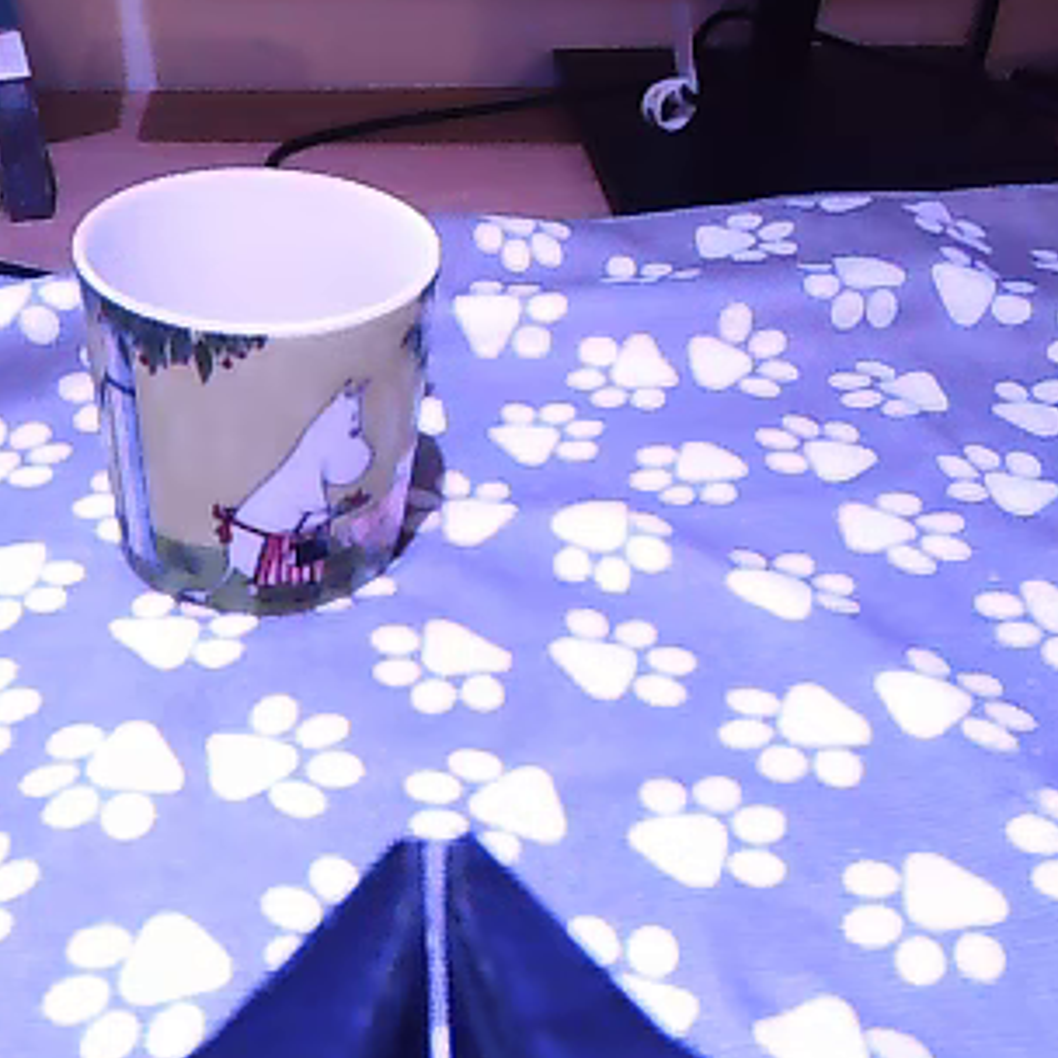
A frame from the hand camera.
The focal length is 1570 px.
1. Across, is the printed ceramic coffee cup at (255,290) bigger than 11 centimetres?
nope
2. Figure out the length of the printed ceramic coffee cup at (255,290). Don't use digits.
ten centimetres
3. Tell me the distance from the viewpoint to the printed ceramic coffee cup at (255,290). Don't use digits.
thirty-five centimetres
